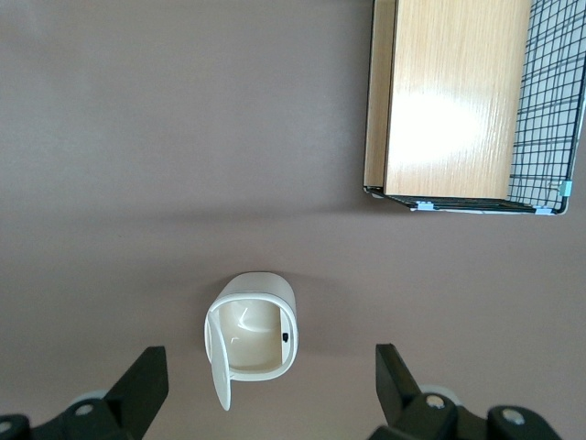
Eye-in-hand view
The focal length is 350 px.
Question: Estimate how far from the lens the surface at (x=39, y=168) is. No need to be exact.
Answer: 59 cm

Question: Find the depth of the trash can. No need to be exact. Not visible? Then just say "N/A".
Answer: 62 cm

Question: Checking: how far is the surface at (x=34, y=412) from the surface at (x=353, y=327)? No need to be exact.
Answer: 62 cm

